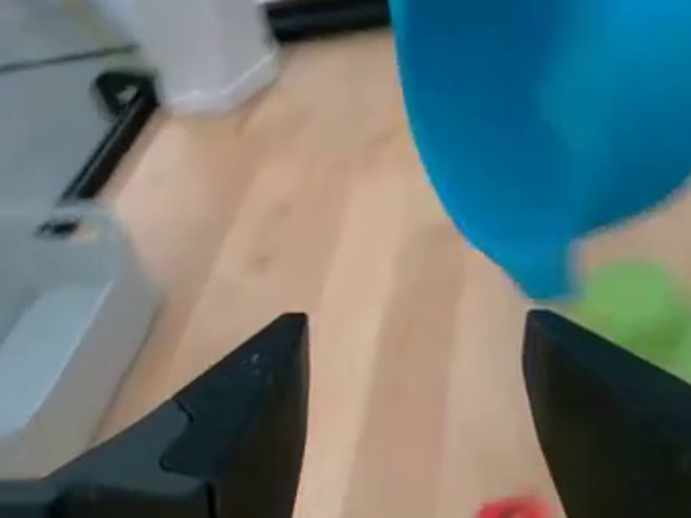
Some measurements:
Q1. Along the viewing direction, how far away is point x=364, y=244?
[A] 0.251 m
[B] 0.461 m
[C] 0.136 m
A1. [B] 0.461 m

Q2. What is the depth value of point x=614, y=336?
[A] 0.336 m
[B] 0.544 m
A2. [A] 0.336 m

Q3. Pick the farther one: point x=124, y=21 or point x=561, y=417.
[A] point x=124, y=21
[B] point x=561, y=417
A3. [A] point x=124, y=21

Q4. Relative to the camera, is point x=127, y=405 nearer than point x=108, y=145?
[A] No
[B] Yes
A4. [B] Yes

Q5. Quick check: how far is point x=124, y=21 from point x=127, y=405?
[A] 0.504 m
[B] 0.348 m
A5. [B] 0.348 m

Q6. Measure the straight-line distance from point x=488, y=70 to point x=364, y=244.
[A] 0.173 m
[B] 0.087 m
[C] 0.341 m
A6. [C] 0.341 m

